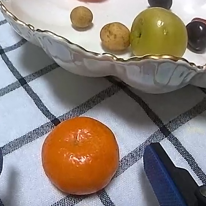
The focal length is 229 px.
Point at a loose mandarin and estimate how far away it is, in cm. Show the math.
Pixel: (80, 155)
Endpoints: (41, 155), (119, 155)
Span in the image = 119 − 41 = 78 px
True span ≈ 4.2 cm
Depth = focal length × true span ÷ span in the image = 229 × 4.2 ÷ 78 = 12.3 cm
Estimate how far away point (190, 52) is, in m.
0.20
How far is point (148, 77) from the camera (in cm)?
11.9
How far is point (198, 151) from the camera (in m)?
0.14
